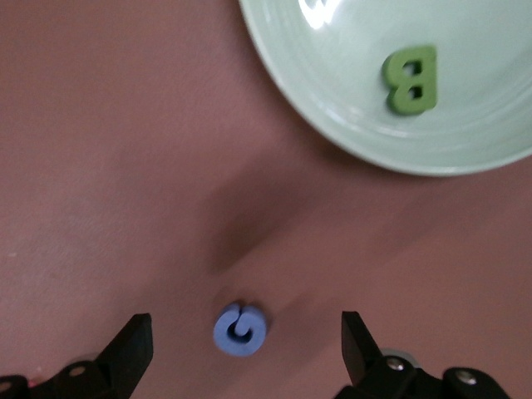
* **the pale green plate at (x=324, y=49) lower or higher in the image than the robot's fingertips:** higher
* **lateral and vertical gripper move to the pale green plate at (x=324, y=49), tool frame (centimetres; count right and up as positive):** +4, +13
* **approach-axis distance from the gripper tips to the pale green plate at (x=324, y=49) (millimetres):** 8
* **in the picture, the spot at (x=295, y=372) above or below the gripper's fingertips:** below
